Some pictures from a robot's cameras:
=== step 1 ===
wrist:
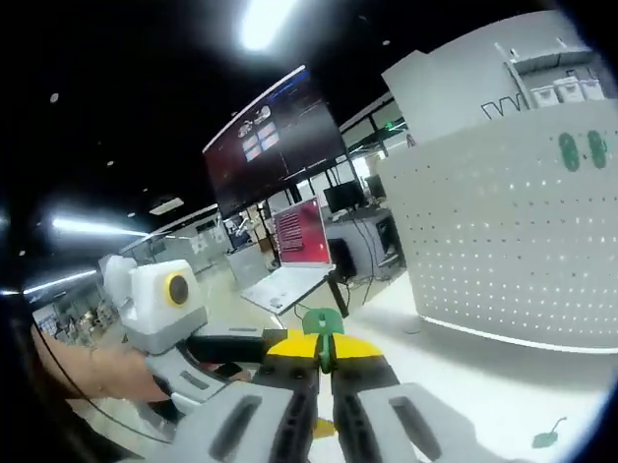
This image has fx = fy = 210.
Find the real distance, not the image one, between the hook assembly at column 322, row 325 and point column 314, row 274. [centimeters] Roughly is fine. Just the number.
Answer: 58
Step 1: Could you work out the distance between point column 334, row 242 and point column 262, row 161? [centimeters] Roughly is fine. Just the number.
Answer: 210
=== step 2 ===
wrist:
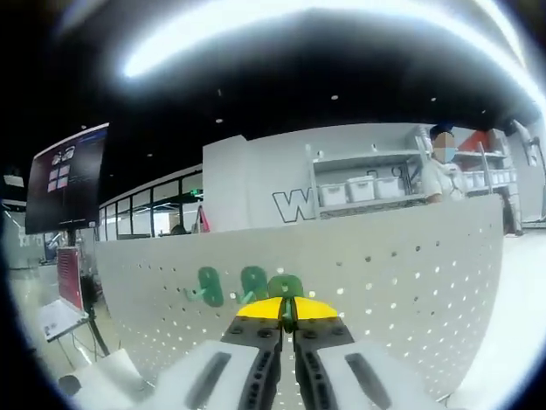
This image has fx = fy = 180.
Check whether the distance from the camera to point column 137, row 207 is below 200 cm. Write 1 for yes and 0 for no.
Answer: 0
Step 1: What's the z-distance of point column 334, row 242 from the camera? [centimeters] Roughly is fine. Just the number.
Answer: 268
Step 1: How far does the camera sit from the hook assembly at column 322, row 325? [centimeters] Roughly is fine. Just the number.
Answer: 12
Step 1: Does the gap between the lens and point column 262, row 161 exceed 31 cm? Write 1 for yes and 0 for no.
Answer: 1
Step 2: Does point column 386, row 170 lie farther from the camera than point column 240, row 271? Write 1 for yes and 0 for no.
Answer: 1
